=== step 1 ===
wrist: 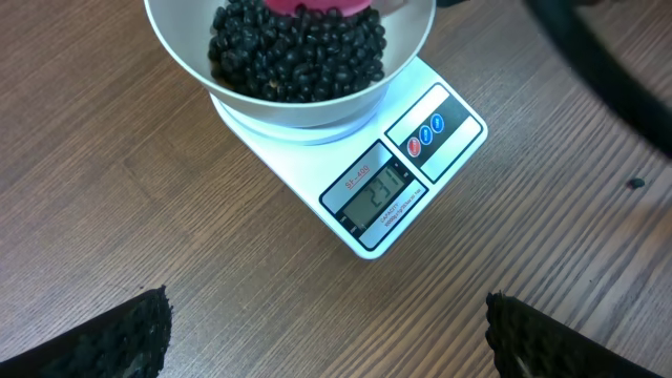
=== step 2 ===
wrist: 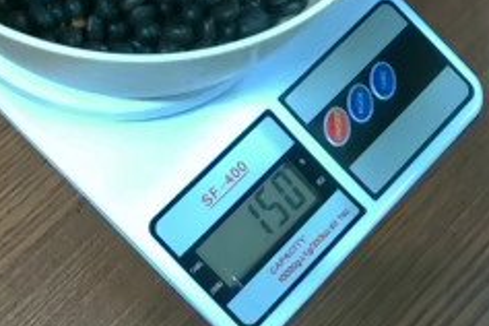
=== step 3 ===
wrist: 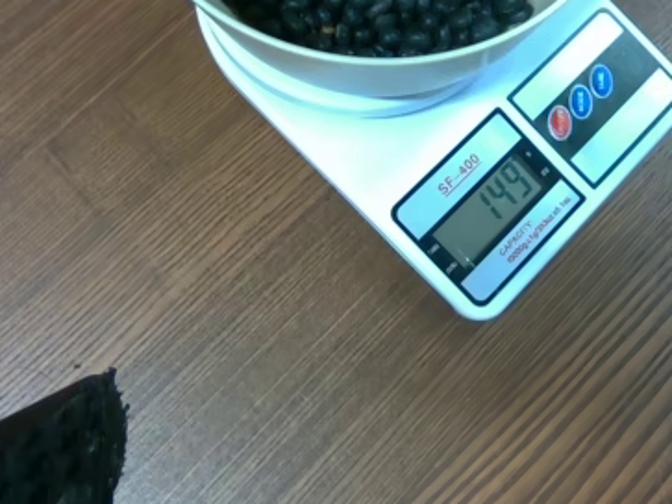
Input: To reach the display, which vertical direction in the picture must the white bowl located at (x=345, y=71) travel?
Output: down
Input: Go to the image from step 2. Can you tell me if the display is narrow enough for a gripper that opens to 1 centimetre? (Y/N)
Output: N
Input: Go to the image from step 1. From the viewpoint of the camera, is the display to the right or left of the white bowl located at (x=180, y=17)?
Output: right
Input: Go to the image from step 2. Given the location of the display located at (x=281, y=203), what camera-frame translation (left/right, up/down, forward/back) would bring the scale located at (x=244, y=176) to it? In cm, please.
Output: right: 1.4; down: 1.0; forward: 0.1
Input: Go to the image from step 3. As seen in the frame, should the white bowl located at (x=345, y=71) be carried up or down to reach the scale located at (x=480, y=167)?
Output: down
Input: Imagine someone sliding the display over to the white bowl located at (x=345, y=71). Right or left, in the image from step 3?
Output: left
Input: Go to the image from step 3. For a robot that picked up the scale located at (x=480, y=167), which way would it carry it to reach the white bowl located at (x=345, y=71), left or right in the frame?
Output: left
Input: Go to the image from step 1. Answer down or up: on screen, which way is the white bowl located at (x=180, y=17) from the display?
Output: up
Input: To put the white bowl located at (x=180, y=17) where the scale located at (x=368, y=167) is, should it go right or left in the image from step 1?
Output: right
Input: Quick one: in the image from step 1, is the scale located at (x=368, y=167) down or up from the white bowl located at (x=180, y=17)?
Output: down
